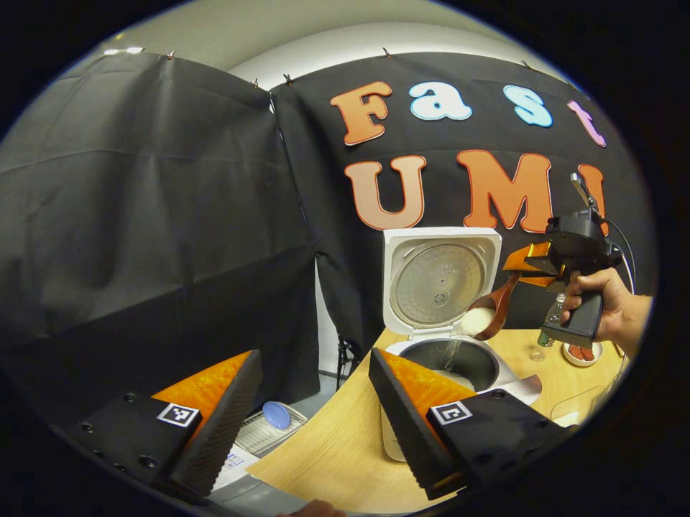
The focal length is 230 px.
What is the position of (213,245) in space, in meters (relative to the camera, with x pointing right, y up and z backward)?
(-0.340, 0.040, -0.528)

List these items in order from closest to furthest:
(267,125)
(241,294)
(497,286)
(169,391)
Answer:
1. (169,391)
2. (241,294)
3. (497,286)
4. (267,125)

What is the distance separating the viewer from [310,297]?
1.021 m

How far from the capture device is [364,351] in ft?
3.776

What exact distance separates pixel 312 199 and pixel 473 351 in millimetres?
876

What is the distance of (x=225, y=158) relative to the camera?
0.600 m

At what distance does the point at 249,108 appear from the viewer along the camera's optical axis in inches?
29.23

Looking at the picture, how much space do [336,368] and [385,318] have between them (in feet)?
3.347

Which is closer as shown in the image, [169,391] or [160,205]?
[169,391]

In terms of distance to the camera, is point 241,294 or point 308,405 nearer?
point 241,294

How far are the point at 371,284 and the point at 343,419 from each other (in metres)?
0.703

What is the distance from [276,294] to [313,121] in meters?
0.879

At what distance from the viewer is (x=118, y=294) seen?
0.271 meters

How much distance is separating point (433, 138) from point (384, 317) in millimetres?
684

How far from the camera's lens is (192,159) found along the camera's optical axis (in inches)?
18.87

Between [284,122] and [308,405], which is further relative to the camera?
[308,405]

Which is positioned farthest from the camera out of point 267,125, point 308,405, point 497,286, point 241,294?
point 308,405

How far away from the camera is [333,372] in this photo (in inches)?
49.73

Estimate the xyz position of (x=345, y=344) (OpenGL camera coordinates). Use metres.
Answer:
(0.014, -0.529, -1.175)

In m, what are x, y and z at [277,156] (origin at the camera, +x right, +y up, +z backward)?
(-0.276, 0.504, -0.877)

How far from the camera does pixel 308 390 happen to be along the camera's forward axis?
3.539ft

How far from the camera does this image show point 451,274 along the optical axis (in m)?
0.415

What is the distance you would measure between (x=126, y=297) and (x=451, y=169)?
38.29 inches
